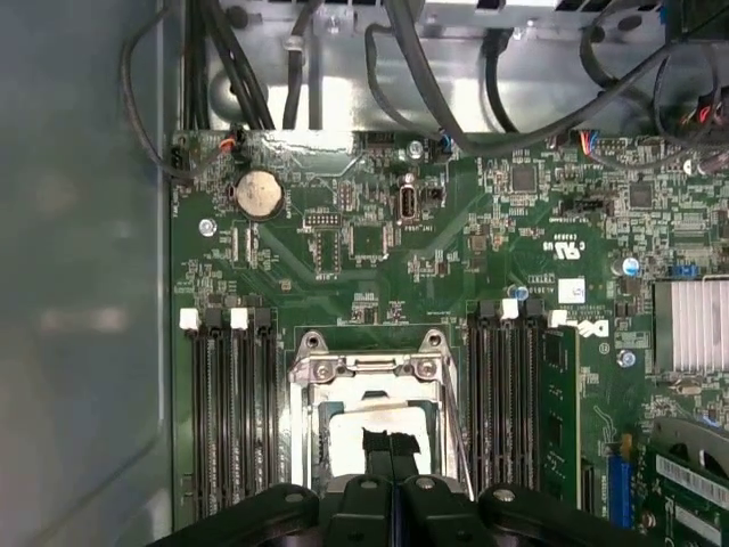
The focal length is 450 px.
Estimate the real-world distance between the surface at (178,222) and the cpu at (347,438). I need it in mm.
Somewhere around 123 mm.
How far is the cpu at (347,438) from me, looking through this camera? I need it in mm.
Estimated at 198 mm.
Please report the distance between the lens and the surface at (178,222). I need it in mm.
Somewhere near 204 mm.
